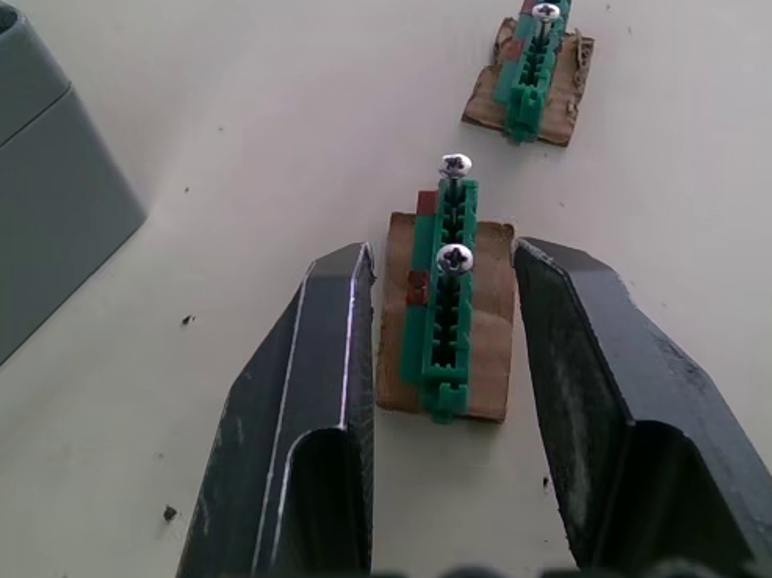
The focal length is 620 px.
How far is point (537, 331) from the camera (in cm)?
9.6
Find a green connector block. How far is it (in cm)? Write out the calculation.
Location: (440, 320)
Endpoints: (432, 417), (445, 179)
Size in pixels = √((445 − 432)² + (417 − 179)²) = 238 px
Physical size ≈ 4.3 cm
Depth = focal length × physical size / size in pixels = 620 × 4.3 / 238 = 11.2 cm
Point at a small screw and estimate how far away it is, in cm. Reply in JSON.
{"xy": [453, 166], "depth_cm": 11.5}
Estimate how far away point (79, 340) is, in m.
0.127
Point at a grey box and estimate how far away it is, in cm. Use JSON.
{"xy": [11, 201], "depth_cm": 10.9}
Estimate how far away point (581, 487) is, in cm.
7.0
